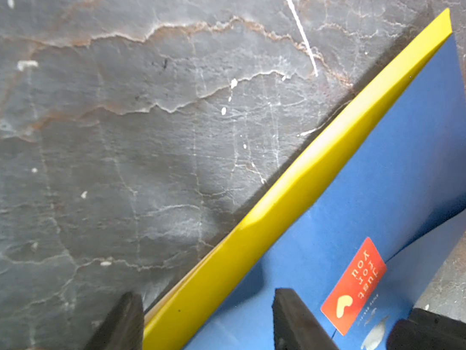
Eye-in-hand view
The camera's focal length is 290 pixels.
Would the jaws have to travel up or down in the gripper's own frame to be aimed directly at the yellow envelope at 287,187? Move up.
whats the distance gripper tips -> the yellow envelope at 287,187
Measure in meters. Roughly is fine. The gap is 0.05 meters.
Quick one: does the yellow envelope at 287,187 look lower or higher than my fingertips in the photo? In the photo, the yellow envelope at 287,187 appears higher than the fingertips.
